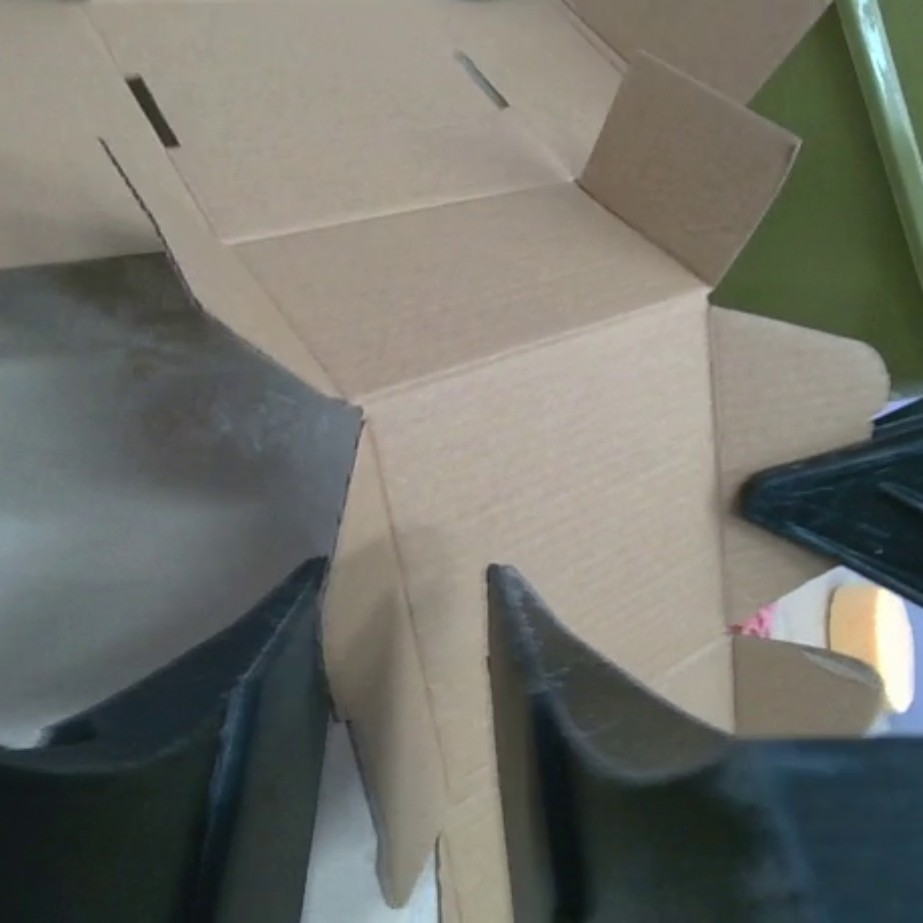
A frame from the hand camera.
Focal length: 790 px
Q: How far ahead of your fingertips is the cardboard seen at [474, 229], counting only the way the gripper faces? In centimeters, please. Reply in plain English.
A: Only counting the approach direction, the cardboard seen at [474, 229] is forward of the fingertip plane by 9.2 cm.
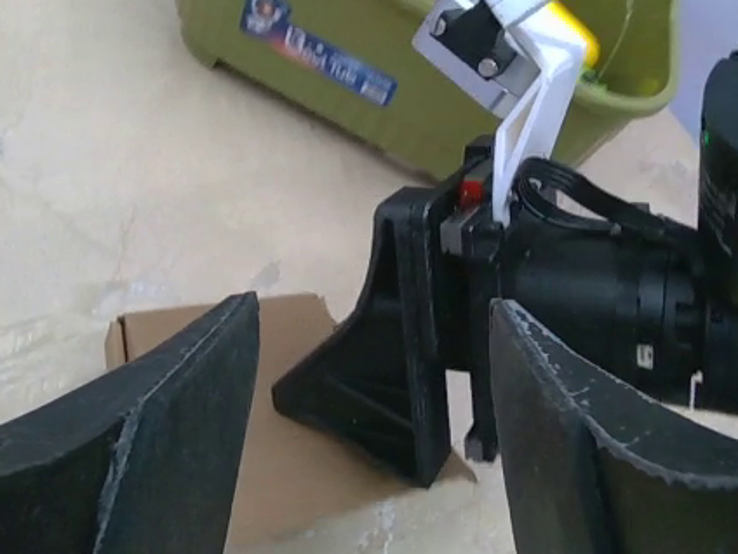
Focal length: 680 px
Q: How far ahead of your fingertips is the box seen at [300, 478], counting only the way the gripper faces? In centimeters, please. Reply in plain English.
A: Only counting the approach direction, the box seen at [300, 478] is forward of the fingertip plane by 1.5 cm.
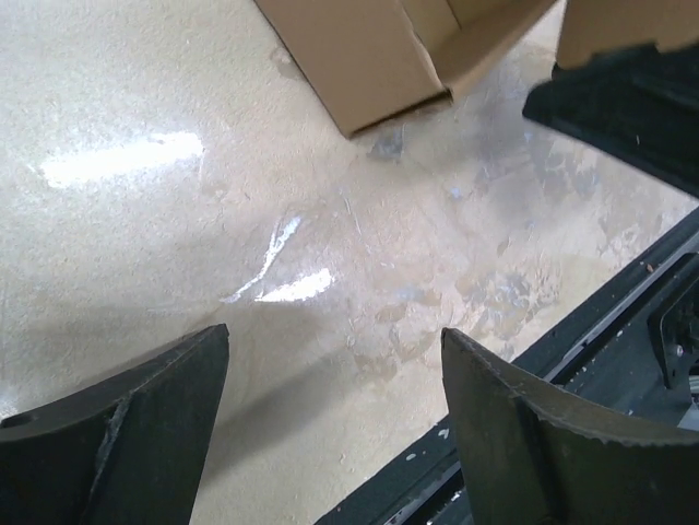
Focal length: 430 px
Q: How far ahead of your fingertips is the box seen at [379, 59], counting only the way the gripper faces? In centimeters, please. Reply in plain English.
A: Only counting the approach direction, the box seen at [379, 59] is forward of the fingertip plane by 6.5 cm.
